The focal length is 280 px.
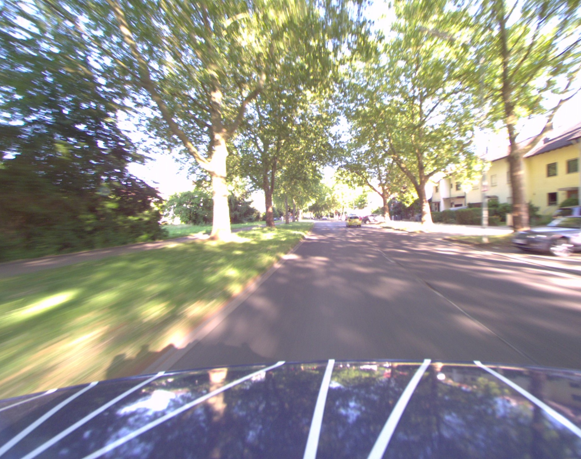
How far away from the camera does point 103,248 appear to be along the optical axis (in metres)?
14.7

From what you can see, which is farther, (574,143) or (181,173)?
(181,173)

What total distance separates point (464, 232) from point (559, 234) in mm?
11352

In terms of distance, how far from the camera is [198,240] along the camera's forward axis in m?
19.5

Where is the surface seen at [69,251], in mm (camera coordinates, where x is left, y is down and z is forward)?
(9483, 928, 14213)

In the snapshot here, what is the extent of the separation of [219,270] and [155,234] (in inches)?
513

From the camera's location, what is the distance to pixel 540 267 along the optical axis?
7.10 m

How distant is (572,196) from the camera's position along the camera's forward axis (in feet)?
68.1

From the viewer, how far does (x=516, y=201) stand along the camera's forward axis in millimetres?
11025

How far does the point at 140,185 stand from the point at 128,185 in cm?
310

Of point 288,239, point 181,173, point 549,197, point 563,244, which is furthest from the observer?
point 181,173

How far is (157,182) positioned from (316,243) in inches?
491

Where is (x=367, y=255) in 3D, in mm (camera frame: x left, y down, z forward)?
(-3229, 1025, 11179)

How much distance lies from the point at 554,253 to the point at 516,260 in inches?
40.7

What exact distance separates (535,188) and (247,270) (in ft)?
101

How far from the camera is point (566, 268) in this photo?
6.89 meters

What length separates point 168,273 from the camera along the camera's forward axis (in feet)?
27.6

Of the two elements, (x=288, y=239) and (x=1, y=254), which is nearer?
(x=1, y=254)

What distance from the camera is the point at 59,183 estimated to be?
1802 cm

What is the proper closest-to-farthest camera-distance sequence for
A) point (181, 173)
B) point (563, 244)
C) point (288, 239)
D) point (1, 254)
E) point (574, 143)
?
point (563, 244) → point (1, 254) → point (288, 239) → point (574, 143) → point (181, 173)

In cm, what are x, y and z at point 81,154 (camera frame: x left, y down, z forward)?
(1007, -373, 1561)

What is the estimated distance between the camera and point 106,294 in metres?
6.29
